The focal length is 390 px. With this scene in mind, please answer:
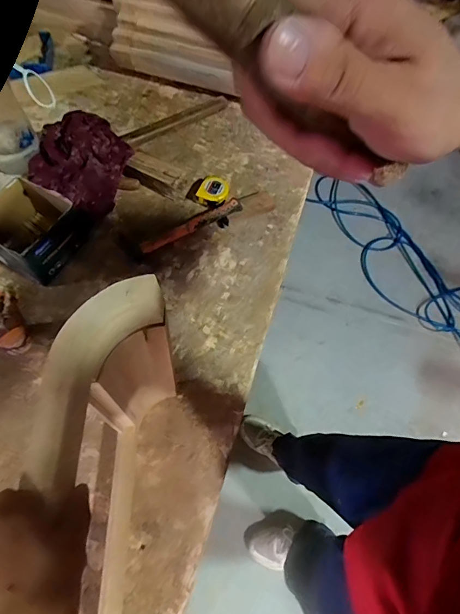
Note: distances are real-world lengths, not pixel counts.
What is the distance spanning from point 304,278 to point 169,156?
92.7cm

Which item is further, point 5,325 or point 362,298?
point 362,298

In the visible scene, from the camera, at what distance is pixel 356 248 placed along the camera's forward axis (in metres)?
1.794

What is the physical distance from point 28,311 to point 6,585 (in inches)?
23.96

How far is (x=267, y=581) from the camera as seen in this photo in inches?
47.57

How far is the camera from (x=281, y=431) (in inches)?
54.53

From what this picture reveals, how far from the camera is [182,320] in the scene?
2.475ft

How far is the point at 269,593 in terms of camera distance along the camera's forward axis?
1.199 m

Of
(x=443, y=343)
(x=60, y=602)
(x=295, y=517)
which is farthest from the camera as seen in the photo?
(x=443, y=343)

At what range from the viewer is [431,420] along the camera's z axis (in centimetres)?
147.2

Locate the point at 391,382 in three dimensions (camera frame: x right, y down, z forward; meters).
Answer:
(0.634, 0.297, 1.553)

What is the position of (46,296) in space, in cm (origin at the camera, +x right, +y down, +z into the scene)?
(-35.6, -2.1, 76.4)

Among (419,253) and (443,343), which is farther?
(419,253)

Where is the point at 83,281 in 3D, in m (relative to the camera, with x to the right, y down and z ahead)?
(-0.288, -0.051, 0.776)

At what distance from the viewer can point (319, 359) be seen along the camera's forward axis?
156.7 centimetres

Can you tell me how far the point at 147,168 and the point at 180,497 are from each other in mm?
652

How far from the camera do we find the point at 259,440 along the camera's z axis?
1332mm

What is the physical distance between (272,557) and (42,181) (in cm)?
121.4

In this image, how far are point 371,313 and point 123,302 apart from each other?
151.5 cm

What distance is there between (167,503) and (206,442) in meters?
0.110

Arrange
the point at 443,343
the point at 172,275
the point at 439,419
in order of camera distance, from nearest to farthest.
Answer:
the point at 172,275 → the point at 439,419 → the point at 443,343

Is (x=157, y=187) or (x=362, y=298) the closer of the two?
(x=157, y=187)

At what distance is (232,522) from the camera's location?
1.283m
